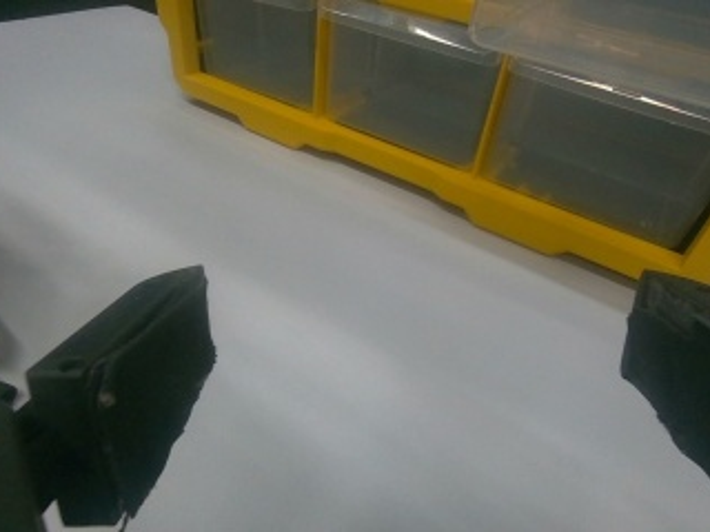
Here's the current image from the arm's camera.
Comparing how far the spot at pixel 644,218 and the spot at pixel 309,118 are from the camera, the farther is the spot at pixel 309,118.
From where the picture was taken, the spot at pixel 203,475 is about 17 cm away.
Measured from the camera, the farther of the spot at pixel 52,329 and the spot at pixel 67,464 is the spot at pixel 52,329.
